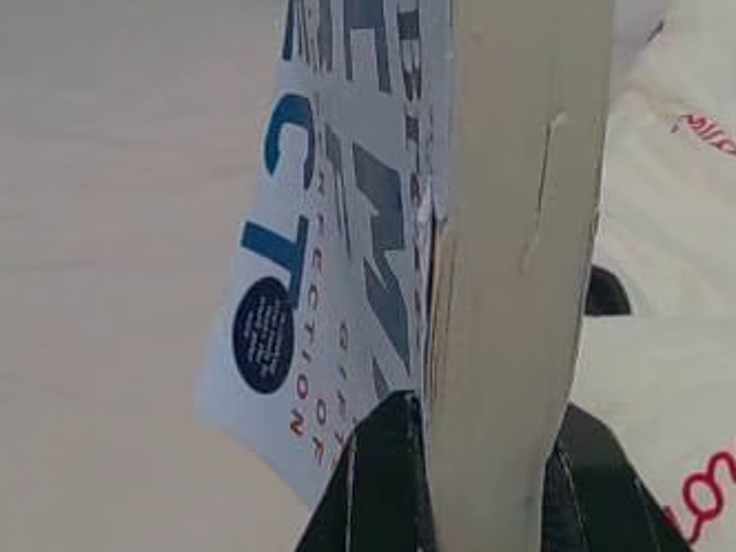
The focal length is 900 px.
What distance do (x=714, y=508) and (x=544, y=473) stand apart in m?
0.348

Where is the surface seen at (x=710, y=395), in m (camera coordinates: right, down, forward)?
(0.164, 0.057, 0.427)

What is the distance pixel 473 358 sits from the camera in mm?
82

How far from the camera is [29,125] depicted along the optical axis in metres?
0.889

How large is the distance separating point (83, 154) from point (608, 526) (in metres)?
0.832

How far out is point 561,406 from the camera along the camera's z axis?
0.082 m

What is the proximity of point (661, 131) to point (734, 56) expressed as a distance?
0.431 feet

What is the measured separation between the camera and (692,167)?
2.109ft

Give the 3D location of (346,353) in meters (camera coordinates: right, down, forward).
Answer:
(-0.004, 0.016, 0.191)

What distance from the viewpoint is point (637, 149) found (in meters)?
0.677

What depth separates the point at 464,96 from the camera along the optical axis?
81 millimetres

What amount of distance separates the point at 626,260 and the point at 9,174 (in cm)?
56.4

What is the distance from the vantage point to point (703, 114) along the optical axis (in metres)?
0.703

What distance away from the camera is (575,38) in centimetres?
8.0

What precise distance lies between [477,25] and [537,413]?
0.035 metres

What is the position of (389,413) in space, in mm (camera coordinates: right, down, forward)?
(2, 14, 93)

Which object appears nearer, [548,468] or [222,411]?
[548,468]

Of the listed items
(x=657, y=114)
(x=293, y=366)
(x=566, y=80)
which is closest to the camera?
(x=566, y=80)

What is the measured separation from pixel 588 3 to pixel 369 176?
0.223 feet

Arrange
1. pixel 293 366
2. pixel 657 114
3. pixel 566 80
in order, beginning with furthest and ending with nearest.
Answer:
1. pixel 657 114
2. pixel 293 366
3. pixel 566 80

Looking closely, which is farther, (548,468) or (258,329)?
(258,329)

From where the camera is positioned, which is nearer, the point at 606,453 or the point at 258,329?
the point at 606,453

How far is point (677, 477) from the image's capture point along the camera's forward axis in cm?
40.8
